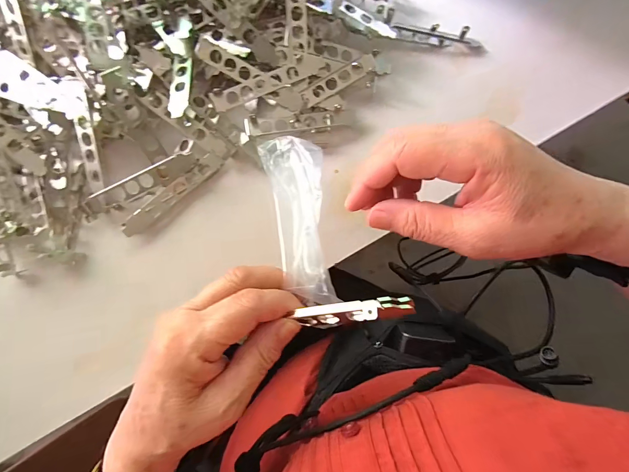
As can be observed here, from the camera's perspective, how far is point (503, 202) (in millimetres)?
171

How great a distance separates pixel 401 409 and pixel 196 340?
0.479 feet

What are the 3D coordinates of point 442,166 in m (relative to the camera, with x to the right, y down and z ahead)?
(0.069, -0.037, 0.172)

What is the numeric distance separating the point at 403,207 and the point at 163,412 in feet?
0.595

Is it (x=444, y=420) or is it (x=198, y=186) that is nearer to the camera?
(x=444, y=420)

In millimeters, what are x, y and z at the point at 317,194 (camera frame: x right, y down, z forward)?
(3, -35, 272)

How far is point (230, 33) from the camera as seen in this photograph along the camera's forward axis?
12.32 inches

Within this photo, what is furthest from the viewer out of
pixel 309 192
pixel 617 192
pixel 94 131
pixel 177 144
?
pixel 177 144

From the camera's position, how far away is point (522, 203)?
16.9cm

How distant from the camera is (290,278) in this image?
22.0 cm

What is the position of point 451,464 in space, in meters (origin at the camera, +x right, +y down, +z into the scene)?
(0.076, 0.126, 0.175)

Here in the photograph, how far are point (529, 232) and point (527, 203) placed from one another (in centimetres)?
1.6

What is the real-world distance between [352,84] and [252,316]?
0.263 metres

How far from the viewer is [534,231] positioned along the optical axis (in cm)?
17.3

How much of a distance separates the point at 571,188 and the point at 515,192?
0.035 metres

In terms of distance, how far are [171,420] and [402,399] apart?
15.7cm

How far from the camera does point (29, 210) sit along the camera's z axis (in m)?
0.316

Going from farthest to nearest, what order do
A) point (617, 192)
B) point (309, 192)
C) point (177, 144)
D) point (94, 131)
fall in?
point (177, 144), point (94, 131), point (309, 192), point (617, 192)

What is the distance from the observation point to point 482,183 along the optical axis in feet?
0.562

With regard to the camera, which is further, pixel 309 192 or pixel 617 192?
pixel 309 192

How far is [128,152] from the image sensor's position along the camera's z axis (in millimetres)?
339

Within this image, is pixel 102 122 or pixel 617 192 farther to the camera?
pixel 102 122

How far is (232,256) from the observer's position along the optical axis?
13.58 inches
